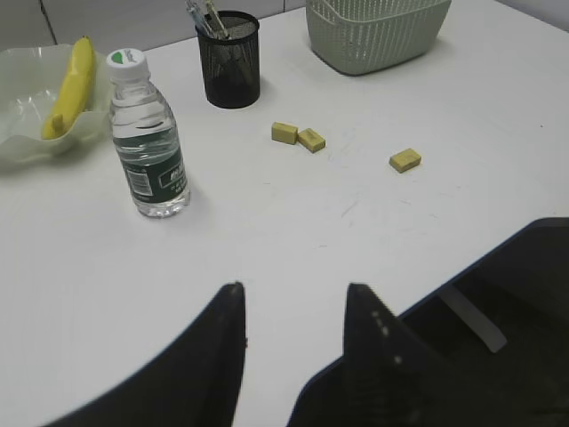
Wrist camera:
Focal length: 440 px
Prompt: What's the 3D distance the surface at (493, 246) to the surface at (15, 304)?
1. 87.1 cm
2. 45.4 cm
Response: 2

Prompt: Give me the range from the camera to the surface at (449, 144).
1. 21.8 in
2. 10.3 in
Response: 1

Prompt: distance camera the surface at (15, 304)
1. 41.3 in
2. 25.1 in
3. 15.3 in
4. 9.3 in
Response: 3

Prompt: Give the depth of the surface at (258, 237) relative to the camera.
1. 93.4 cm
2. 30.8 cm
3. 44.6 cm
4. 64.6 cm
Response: 3

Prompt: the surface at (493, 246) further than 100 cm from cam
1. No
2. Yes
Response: 1

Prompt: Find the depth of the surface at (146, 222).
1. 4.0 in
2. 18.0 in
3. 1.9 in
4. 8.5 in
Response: 2

